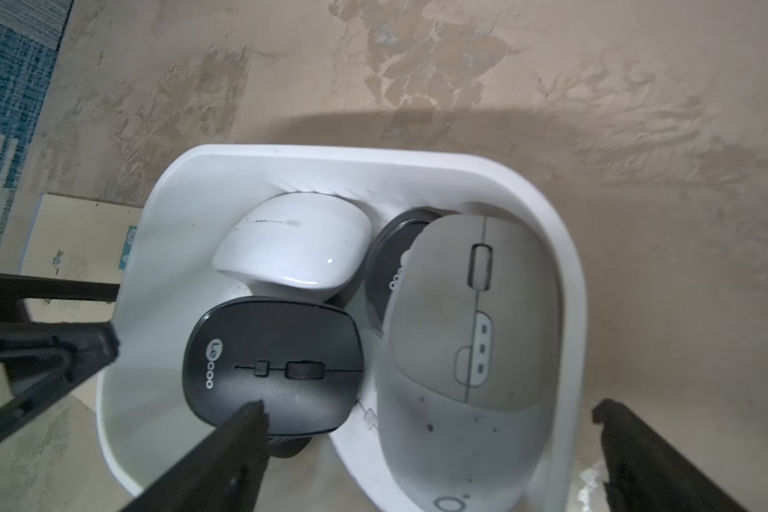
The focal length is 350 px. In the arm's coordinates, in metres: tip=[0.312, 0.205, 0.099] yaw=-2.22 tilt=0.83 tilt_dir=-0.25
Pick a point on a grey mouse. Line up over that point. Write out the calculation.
Grey mouse: at (469, 349)
Spot straight below the gripper: (458, 413)
Error right in the image ≈ 0.004 m
Error up in the image ≈ 0.018 m
Image right, in the arm's axes = (cos(yaw), sin(yaw)) = (cos(-2.22), sin(-2.22)) = (-0.605, -0.797)
Image up, in the arm's axes = (-sin(yaw), cos(yaw)) = (0.797, -0.605)
Move = error right × image right + error up × image up = 0.004 × (-0.605, -0.797) + 0.018 × (0.797, -0.605) = (0.012, -0.014) m
Target = tip + move = (0.312, 0.205) + (0.012, -0.014) = (0.324, 0.191) m
Length of the move = √(0.012² + (-0.014)²) = 0.018 m
Lined up before moving (within 0.02 m)? 0.018 < 0.02, so yes
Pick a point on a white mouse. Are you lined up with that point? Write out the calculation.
White mouse: at (291, 242)
Spot straight below the gripper: (458, 413)
Error right in the image ≈ -0.102 m
Error up in the image ≈ 0.067 m
Image right, in the arm's axes = (cos(yaw), sin(yaw)) = (cos(-2.22), sin(-2.22)) = (-0.605, -0.797)
Image up, in the arm's axes = (-sin(yaw), cos(yaw)) = (0.797, -0.605)
Move = error right × image right + error up × image up = -0.102 × (-0.605, -0.797) + 0.067 × (0.797, -0.605) = (0.115, 0.041) m
Target = tip + move = (0.312, 0.205) + (0.115, 0.041) = (0.427, 0.246) m
Length of the move = √(0.115² + 0.041²) = 0.122 m
Lined up (within 0.02 m)? 0.122 ≥ 0.02, so no
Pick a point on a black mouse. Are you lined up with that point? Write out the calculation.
Black mouse: at (270, 361)
Spot straight below the gripper: (458, 413)
Error right in the image ≈ -0.093 m
Error up in the image ≈ 0.011 m
Image right, in the arm's axes = (cos(yaw), sin(yaw)) = (cos(-2.22), sin(-2.22)) = (-0.605, -0.797)
Image up, in the arm's axes = (-sin(yaw), cos(yaw)) = (0.797, -0.605)
Move = error right × image right + error up × image up = -0.093 × (-0.605, -0.797) + 0.011 × (0.797, -0.605) = (0.065, 0.067) m
Target = tip + move = (0.312, 0.205) + (0.065, 0.067) = (0.377, 0.272) m
Length of the move = √(0.065² + 0.067²) = 0.093 m
Lined up (within 0.02 m)? 0.093 ≥ 0.02, so no
